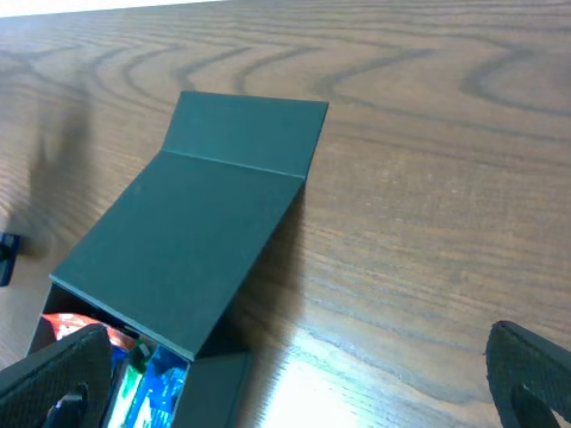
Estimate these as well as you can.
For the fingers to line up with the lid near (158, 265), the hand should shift 12.3cm to the left.
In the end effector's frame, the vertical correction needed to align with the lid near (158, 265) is 11.7cm down.
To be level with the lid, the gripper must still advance 22.3cm.
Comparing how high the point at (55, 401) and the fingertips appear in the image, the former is lower.
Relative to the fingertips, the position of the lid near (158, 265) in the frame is higher.
